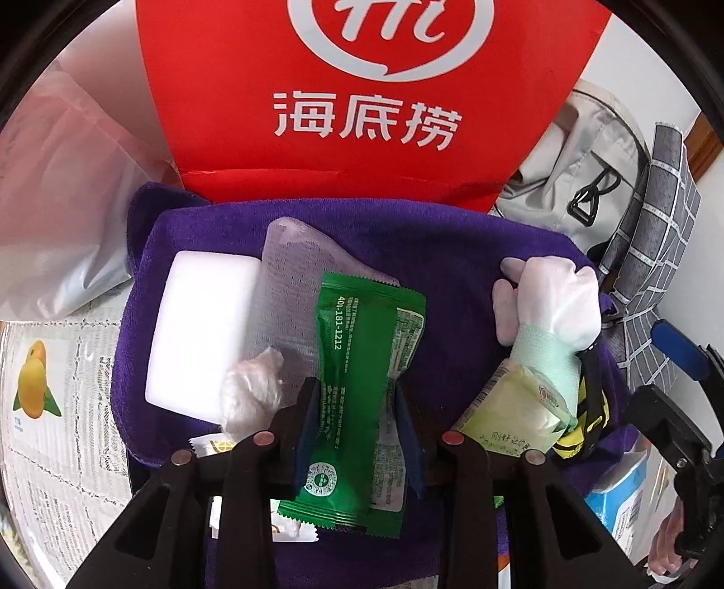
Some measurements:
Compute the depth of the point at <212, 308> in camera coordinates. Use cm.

11.8 cm

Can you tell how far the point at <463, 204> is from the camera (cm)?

18.0 cm

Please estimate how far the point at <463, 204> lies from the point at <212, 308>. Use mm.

174 mm

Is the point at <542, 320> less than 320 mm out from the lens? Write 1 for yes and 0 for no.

1

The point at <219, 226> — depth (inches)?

5.6 in

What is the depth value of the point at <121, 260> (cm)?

12.8 cm

